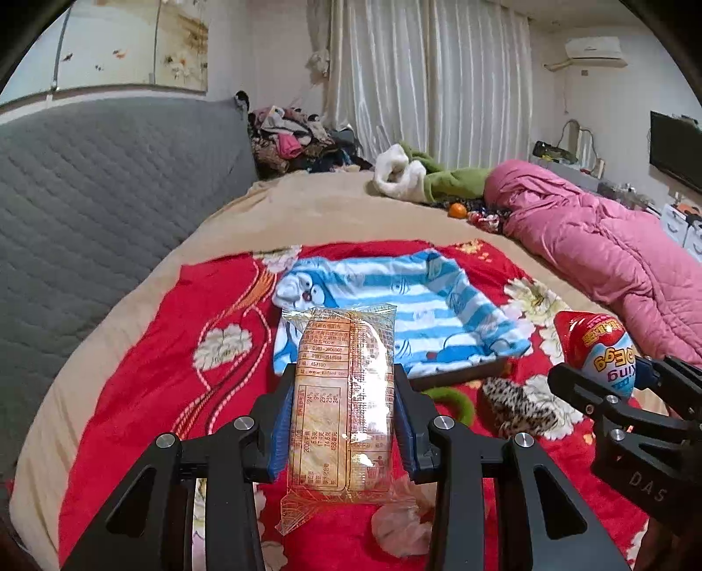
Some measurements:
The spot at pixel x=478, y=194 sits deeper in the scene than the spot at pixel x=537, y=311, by 41.5 cm.
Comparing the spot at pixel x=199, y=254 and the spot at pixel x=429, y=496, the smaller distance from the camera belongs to the spot at pixel x=429, y=496.
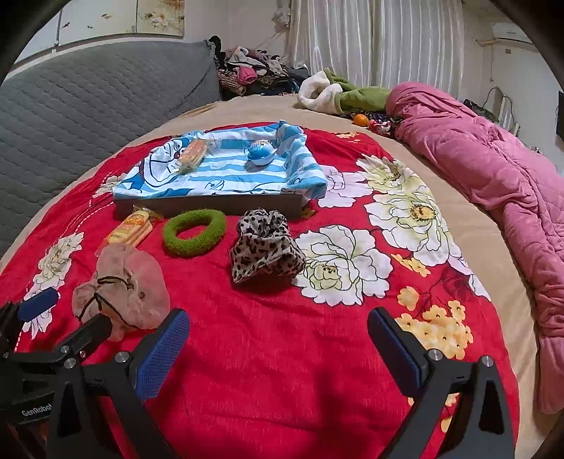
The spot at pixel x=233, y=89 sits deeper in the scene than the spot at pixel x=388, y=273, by 118.9 cm.
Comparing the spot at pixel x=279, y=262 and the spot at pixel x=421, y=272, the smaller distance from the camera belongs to the spot at pixel x=279, y=262.
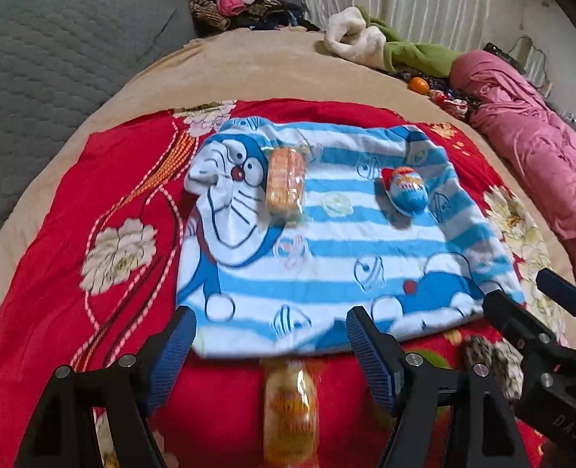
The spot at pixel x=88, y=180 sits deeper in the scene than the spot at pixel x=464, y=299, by 5.9 cm.
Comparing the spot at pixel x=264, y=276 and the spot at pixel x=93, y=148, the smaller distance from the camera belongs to the spot at pixel x=264, y=276.
